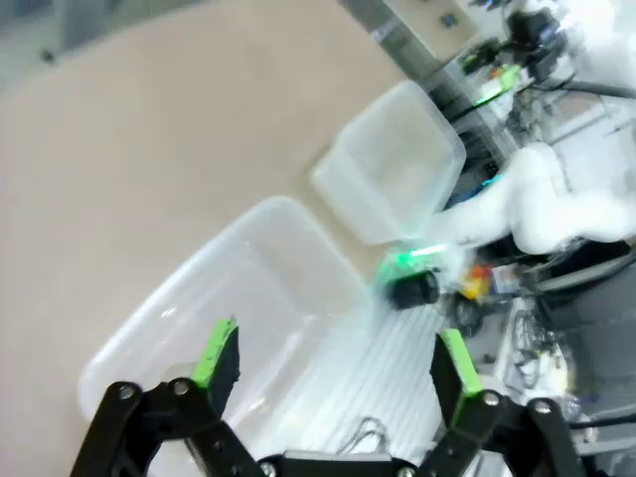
Along the camera's viewing axis, the point at (267, 332) is 477 millimeters out.
The z-distance from the camera to the point at (130, 28) is 475 millimeters.
The camera's distance to the point at (57, 317) comes out to 324 millimeters.
The z-distance from the camera to the point at (37, 74) is 366 millimeters.
